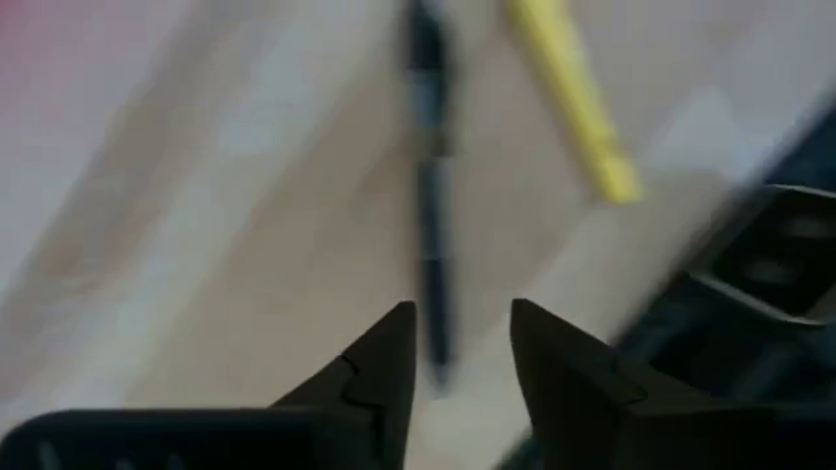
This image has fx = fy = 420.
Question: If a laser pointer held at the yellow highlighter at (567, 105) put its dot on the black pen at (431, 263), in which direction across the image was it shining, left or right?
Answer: left

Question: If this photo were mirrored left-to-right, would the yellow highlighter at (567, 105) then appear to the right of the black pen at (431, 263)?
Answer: no

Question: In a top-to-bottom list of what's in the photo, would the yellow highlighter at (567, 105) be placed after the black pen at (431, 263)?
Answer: no

